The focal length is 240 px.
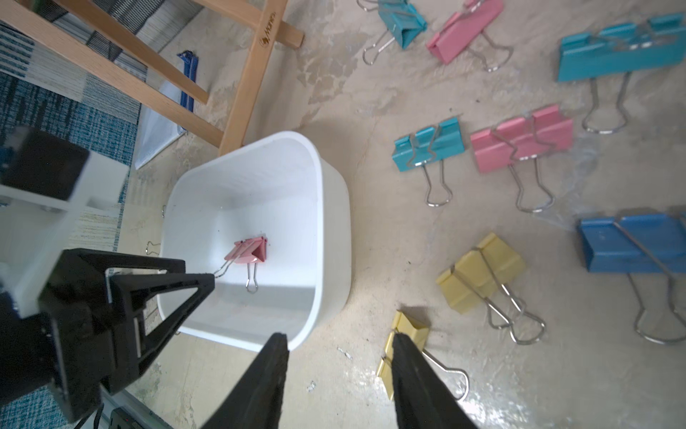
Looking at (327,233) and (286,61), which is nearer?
(327,233)

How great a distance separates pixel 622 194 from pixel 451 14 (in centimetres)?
18.0

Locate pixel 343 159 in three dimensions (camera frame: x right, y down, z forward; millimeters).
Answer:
(5, -50, 249)

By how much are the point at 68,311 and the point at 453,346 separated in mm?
234

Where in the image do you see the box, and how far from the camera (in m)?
[334,230], 0.189 m

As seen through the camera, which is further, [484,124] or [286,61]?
[286,61]

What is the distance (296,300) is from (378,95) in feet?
0.688

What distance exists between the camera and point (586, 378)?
135 mm

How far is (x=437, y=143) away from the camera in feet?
0.590

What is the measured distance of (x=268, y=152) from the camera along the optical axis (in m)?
0.230

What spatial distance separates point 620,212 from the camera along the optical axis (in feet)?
0.452

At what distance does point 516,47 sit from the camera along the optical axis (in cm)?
17.8

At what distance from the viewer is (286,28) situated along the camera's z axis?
0.972 feet

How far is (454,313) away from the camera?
0.574 ft

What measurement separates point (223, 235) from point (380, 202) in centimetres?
23.2

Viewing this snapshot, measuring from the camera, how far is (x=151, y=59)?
319 millimetres

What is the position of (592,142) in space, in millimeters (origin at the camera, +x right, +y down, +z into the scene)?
(157, -41, 149)

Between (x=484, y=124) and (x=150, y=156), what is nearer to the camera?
(x=484, y=124)

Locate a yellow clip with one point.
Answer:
[406,331]
